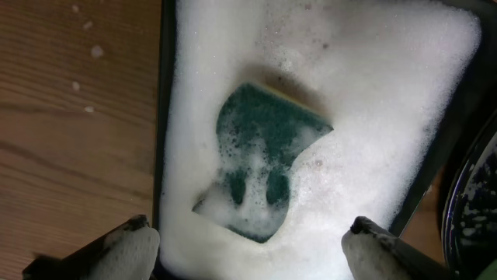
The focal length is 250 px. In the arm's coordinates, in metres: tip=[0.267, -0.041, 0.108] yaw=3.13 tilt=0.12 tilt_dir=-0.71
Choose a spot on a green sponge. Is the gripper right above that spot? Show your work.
Green sponge: at (264, 155)
Where the gripper would land: (261, 139)
Offset right in the picture ≈ 0.002 m
Offset up in the picture ≈ -0.013 m
Picture right, in the arm's axes = (cos(yaw), sin(yaw)) = (cos(3.13), sin(3.13)) = (-1.000, 0.012)
Picture up, in the arm's axes = (-sin(yaw), cos(yaw)) = (-0.012, -1.000)
Move = offset right · picture right + offset up · picture up = 0.002 · (-1.000, 0.012) + (-0.013) · (-0.012, -1.000) = (-0.002, 0.013) m
Goal = tip + move = (0.267, -0.041) + (-0.002, 0.013) = (0.265, -0.028) m
Distance to move = √((-0.002)² + 0.013²) = 0.013 m
Lined up (within 0.02 m)? 0.013 < 0.02, so yes
